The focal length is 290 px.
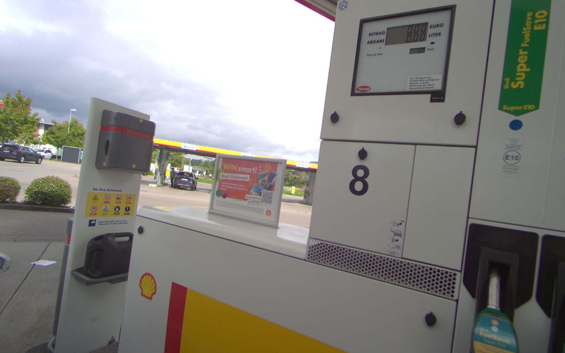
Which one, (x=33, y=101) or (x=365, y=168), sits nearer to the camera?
(x=365, y=168)

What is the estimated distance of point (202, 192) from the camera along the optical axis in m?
25.2

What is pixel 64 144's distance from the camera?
148 feet

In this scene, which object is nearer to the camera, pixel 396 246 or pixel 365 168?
pixel 396 246

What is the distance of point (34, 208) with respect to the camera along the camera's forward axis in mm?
7621

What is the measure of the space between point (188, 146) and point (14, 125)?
2387cm

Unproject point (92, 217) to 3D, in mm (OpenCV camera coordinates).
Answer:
(-5130, 849, 7792)

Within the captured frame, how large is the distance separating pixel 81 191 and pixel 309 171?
2080 centimetres

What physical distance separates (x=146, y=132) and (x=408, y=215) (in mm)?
28363

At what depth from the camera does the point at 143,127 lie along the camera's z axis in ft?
6.57

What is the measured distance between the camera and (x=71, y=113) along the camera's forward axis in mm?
46723

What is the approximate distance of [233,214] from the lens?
47.3ft

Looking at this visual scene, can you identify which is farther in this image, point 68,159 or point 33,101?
point 68,159

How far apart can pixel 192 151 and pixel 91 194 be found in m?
14.4

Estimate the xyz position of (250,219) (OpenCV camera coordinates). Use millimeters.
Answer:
(-1519, 1546, 13335)

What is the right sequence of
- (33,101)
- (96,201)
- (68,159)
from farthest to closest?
1. (68,159)
2. (33,101)
3. (96,201)

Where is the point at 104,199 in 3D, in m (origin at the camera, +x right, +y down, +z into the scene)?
(-7.91, 0.66, 12.81)

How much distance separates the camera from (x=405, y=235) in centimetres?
1552

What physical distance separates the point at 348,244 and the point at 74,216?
7.68 metres

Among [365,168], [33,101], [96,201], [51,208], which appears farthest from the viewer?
[33,101]

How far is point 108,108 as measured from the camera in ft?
6.62

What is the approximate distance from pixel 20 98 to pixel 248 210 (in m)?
34.1

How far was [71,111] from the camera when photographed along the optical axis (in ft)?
153
